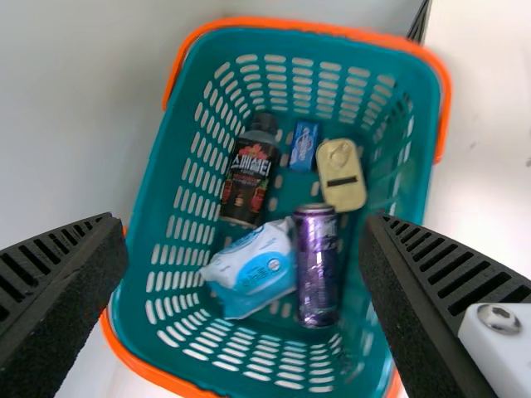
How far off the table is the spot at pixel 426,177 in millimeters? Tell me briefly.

Measured up from the table, the spot at pixel 426,177 is at 63 mm.

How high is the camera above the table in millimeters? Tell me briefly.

The lens's height over the table is 354 mm.

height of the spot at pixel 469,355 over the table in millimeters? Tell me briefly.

Measured up from the table, the spot at pixel 469,355 is at 283 mm.

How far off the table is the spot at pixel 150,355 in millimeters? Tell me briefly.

The spot at pixel 150,355 is 43 mm above the table.

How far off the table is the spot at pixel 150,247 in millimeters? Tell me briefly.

Relative to the table, the height of the spot at pixel 150,247 is 32 mm.

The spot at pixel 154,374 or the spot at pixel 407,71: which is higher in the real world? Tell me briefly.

The one that's higher is the spot at pixel 154,374.

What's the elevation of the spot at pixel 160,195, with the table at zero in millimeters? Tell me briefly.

The spot at pixel 160,195 is 42 mm above the table.

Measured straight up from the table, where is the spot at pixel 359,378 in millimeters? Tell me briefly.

The spot at pixel 359,378 is 36 mm above the table.

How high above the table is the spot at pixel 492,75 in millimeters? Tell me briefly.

The spot at pixel 492,75 is 0 mm above the table.

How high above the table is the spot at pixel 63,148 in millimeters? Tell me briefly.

Measured up from the table, the spot at pixel 63,148 is at 0 mm.

